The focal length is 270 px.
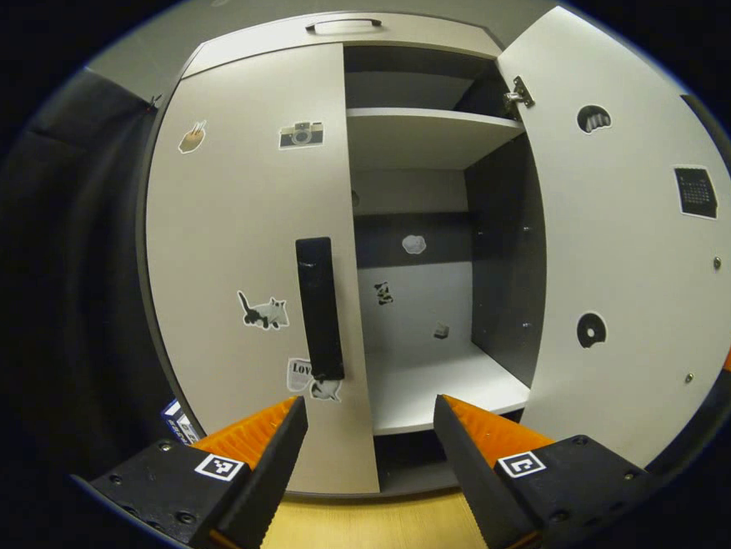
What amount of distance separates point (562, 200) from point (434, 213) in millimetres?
315

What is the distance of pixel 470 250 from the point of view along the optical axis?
1.810 feet

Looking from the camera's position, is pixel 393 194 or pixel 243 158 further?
pixel 393 194

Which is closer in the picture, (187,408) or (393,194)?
(187,408)

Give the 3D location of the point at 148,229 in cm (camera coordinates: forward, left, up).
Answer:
(24.0, 26.2, 6.6)

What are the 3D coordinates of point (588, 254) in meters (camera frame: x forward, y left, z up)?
(0.211, -0.239, 0.028)

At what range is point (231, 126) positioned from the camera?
0.233 meters

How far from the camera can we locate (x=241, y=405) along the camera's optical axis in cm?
27.2

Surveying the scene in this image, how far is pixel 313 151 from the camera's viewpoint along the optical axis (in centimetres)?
24.2

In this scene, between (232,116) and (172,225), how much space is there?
16.0cm

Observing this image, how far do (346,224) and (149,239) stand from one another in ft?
0.793

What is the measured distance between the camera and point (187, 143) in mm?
231

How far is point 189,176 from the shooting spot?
0.777 feet

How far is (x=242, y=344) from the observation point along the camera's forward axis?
0.862ft

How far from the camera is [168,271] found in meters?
0.248

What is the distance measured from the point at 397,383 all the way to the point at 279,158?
0.417 metres

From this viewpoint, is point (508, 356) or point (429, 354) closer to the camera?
point (508, 356)
